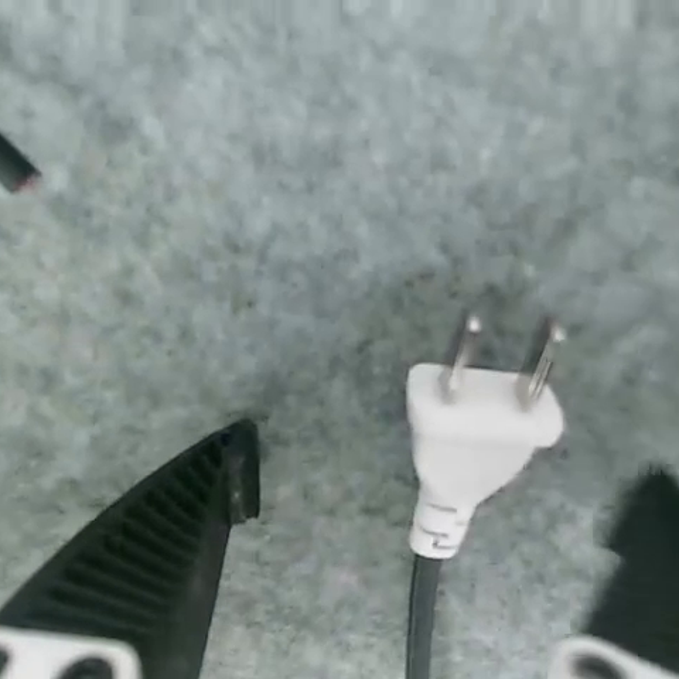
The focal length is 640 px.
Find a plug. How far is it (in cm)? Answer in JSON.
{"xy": [478, 423], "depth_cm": 10.9}
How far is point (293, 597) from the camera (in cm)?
14.3
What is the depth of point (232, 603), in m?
0.14
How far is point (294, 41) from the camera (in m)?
0.10
